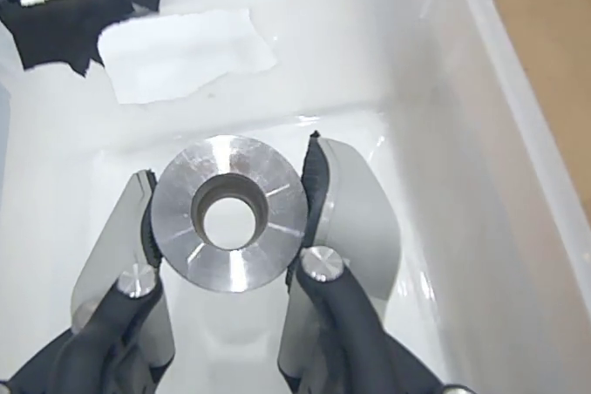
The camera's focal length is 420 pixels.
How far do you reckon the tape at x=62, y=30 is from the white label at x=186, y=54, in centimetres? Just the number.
5.0

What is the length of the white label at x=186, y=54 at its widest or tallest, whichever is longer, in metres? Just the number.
0.071

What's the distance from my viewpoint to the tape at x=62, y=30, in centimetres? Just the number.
16.5

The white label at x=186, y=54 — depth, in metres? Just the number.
0.183

